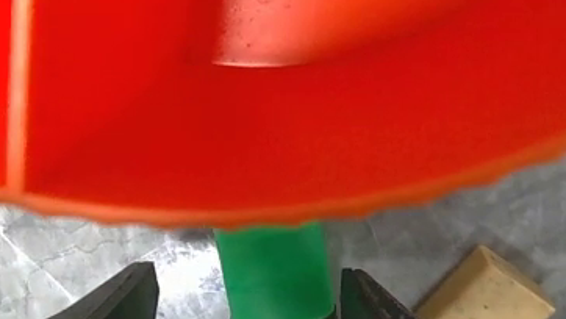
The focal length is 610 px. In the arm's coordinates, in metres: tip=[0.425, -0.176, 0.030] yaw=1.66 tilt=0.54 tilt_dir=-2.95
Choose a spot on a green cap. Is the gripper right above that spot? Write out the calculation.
Green cap: at (275, 266)
Where the gripper would land: (247, 279)
Offset right in the picture ~ 0.006 m
Offset up in the picture ~ 0.004 m
Picture right, in the arm's axes = (cos(yaw), sin(yaw)) = (cos(1.66), sin(1.66)) = (-0.089, 0.996)
Picture up, in the arm's axes = (-sin(yaw), cos(yaw)) = (-0.996, -0.089)
Move = offset right * picture right + offset up * picture up = 0.006 * (-0.089, 0.996) + 0.004 * (-0.996, -0.089) = (-0.005, 0.006) m
New position = tip + move = (0.425, -0.176) + (-0.005, 0.006) = (0.420, -0.170) m
Distance to move = sqrt((-0.005)**2 + 0.006**2) = 0.008 m
Lined up (within 0.02 m)? 0.008 < 0.02, so yes
